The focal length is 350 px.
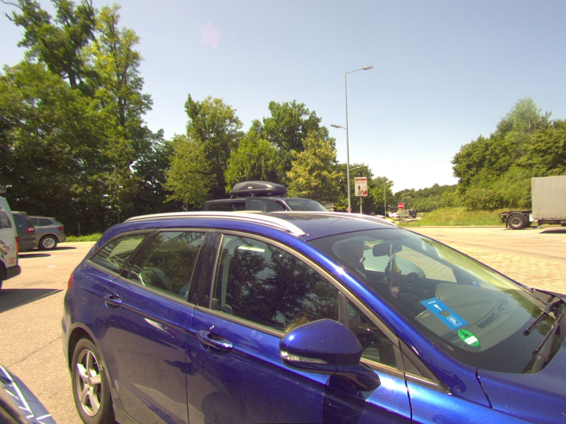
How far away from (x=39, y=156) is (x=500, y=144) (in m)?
51.6

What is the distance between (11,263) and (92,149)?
81.7ft

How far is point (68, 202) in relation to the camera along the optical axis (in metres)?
27.3

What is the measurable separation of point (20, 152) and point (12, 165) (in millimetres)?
3228

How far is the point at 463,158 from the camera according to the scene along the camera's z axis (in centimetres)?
4671

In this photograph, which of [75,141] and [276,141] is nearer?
[75,141]

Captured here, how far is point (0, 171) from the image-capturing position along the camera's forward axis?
1055 inches

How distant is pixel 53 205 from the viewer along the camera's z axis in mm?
28073

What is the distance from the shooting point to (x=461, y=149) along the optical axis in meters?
50.4

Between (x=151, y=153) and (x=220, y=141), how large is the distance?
1122 centimetres

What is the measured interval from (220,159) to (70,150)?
21.6 metres

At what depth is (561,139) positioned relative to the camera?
34648mm

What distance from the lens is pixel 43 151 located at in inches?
1059

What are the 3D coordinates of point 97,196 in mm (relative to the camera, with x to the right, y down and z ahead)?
(-14613, -1202, 28421)

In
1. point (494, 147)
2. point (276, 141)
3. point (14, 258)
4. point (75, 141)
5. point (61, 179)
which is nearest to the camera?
point (14, 258)

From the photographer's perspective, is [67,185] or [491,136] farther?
[491,136]

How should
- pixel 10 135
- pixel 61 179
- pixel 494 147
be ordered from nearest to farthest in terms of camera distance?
pixel 10 135 → pixel 61 179 → pixel 494 147

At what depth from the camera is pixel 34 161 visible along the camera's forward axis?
2667 cm

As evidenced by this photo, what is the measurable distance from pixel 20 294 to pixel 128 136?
31.6 m

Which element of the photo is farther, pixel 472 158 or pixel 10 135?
pixel 472 158

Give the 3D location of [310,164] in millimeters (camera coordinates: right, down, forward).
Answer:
(1939, -3170, 24194)

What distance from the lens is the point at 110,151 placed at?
28.6 meters

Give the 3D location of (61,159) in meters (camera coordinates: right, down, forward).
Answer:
(-15.87, -3.69, 25.88)
